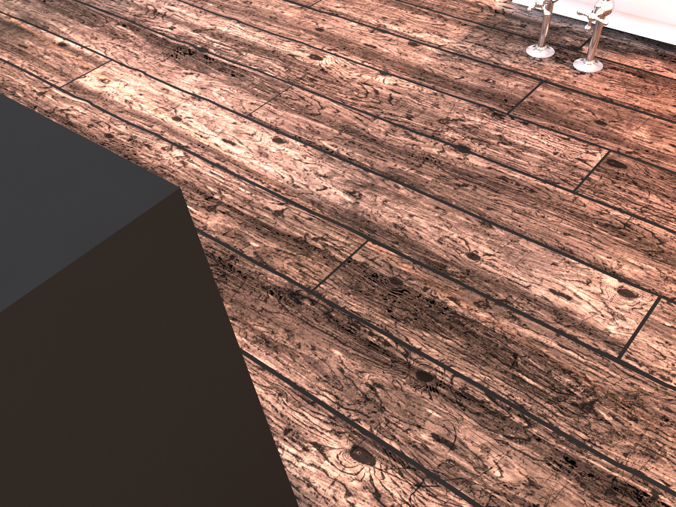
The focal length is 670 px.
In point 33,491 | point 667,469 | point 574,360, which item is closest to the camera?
point 33,491

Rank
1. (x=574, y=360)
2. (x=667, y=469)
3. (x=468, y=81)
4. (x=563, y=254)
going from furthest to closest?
1. (x=468, y=81)
2. (x=563, y=254)
3. (x=574, y=360)
4. (x=667, y=469)

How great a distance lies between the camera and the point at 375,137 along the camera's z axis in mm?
1830

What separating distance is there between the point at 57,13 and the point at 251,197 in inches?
53.5

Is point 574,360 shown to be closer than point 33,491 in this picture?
No

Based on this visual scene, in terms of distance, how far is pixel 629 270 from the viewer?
144cm

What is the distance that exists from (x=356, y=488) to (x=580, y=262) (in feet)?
2.33

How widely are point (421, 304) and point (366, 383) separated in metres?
0.23

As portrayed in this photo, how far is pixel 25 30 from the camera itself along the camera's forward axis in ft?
7.87

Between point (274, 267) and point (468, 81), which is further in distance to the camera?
point (468, 81)

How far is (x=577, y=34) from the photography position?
2.16 meters

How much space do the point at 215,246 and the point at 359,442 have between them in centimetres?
61

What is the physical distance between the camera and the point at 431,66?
2073mm

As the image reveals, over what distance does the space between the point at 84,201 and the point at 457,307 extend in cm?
105

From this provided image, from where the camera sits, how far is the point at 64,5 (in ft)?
8.28

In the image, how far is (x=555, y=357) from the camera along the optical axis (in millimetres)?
1304

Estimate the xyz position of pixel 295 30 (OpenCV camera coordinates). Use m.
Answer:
(-0.14, -0.76, 2.29)

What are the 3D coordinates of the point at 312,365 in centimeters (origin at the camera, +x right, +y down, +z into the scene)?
(-5, 22, 133)

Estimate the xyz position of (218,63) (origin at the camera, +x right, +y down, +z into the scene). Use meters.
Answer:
(-0.38, -0.61, 2.16)

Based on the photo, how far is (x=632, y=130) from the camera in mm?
1785

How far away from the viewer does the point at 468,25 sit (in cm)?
224

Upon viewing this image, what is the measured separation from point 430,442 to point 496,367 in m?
0.21

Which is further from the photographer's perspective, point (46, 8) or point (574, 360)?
point (46, 8)
